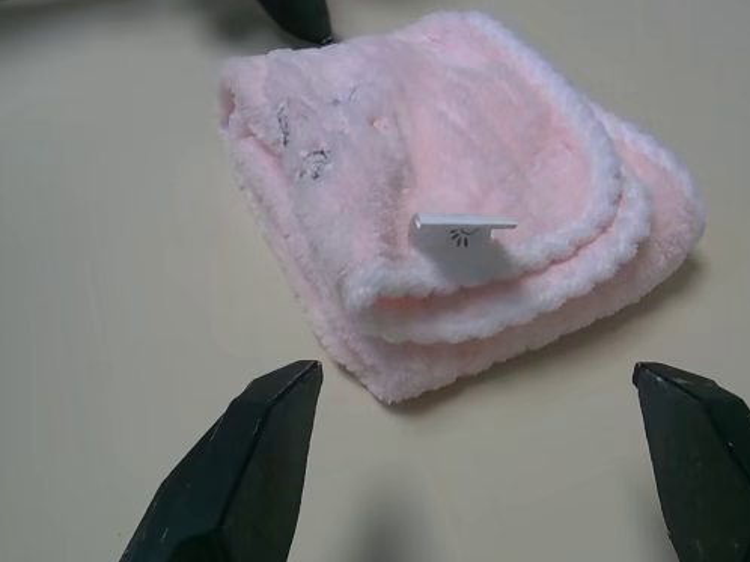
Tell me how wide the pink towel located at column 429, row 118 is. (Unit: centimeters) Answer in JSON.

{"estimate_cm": 13.6}

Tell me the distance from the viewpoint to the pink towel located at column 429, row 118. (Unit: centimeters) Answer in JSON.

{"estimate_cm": 21.3}

